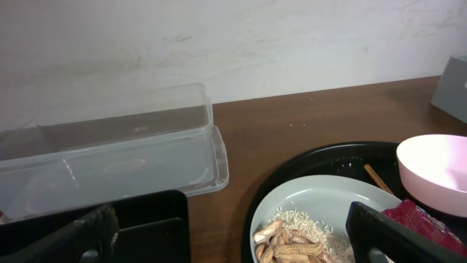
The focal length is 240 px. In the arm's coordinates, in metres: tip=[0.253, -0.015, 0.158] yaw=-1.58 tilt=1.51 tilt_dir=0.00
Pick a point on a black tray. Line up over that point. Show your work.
Black tray: at (339, 159)
Spot straight below the gripper: below the picture
Error right in the picture ≈ 0.155 m
Error up in the picture ≈ 0.240 m
Picture right, in the arm's axes = (cos(yaw), sin(yaw)) = (cos(-1.58), sin(-1.58)) = (-0.009, -1.000)
Picture up, in the arm's axes = (-sin(yaw), cos(yaw)) = (1.000, -0.009)
Move = error right * picture right + error up * picture up = 0.155 * (-0.009, -1.000) + 0.240 * (1.000, -0.009) = (0.239, -0.157) m
Target = tip + move = (0.253, -0.015) + (0.239, -0.157) = (0.492, -0.172) m
Length of the move = sqrt(0.239^2 + (-0.157)^2) = 0.286 m
Already lined up (within 0.02 m)? 0.286 >= 0.02, so no
